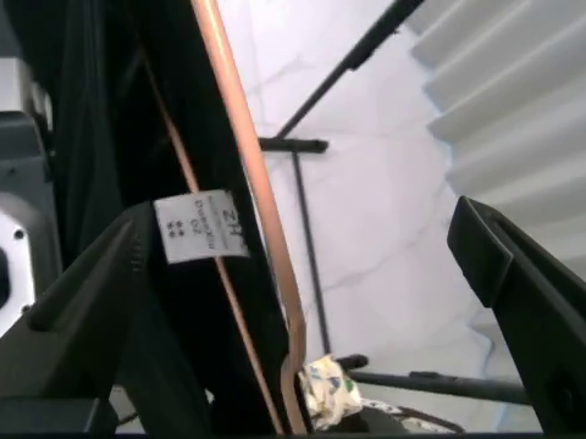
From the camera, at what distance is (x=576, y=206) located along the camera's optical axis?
3.975ft

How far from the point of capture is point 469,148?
1.568 metres

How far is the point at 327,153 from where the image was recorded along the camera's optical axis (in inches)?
55.41

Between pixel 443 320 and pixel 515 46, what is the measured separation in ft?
3.134

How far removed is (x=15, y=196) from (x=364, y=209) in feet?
3.895

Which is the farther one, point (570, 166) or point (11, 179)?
point (570, 166)

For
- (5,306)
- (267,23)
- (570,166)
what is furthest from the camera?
(267,23)

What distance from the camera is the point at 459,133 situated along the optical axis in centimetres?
158.9

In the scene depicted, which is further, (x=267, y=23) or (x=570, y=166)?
(x=267, y=23)

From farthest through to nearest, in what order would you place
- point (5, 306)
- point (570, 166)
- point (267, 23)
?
point (267, 23) → point (570, 166) → point (5, 306)

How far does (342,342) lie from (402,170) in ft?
2.263

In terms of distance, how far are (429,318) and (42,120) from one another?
133.9 cm

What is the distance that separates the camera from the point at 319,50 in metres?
1.507

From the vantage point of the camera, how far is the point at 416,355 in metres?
1.340

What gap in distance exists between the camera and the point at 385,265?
1.383 meters

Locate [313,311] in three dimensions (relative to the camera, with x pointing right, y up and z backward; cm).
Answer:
(5.9, -28.0, -121.7)

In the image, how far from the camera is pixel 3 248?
0.990 ft

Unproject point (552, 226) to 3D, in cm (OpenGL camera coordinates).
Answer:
(82.1, -2.1, -129.1)

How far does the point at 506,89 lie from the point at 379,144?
0.453 meters

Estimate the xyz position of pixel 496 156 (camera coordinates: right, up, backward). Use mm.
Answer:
(715, 222, -1432)

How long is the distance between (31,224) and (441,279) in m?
1.390

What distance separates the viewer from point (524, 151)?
4.424ft

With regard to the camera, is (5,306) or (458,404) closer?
(5,306)
